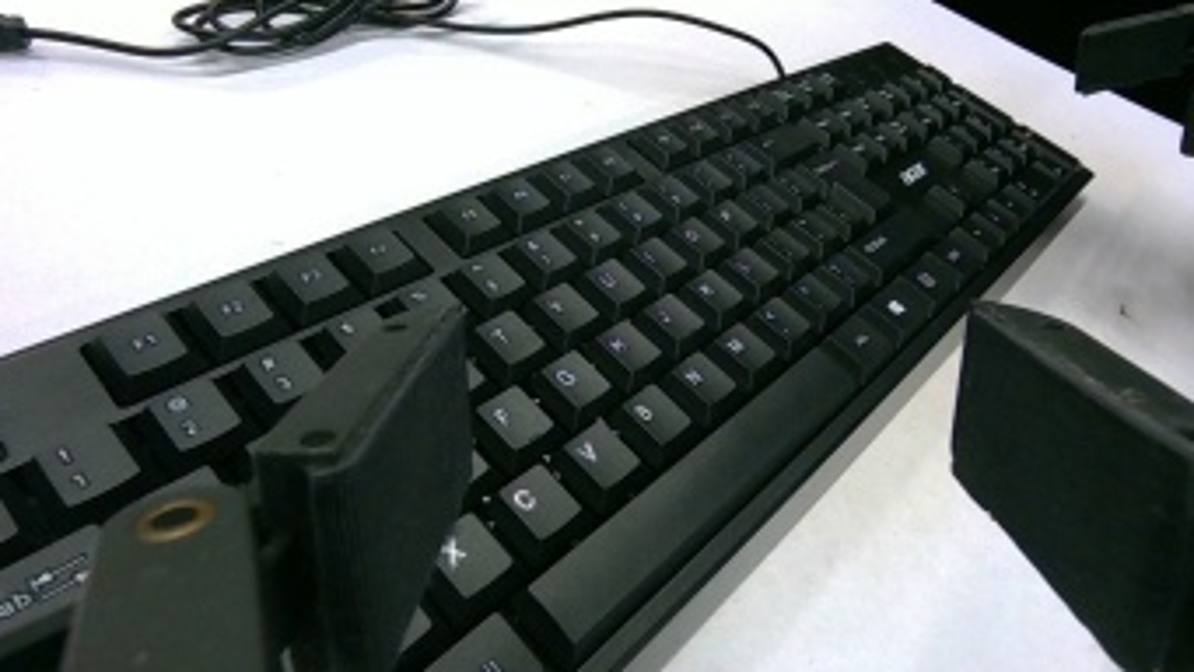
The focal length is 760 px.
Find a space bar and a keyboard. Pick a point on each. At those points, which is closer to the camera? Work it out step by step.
Space bar: at (600, 582), depth ≈ 15.4 cm
Keyboard: at (709, 278), depth ≈ 22.6 cm
Depths: 15.4 < 22.6
Closer: space bar
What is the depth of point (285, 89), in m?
0.274
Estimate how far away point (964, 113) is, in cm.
37.2
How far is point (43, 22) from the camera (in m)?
0.264
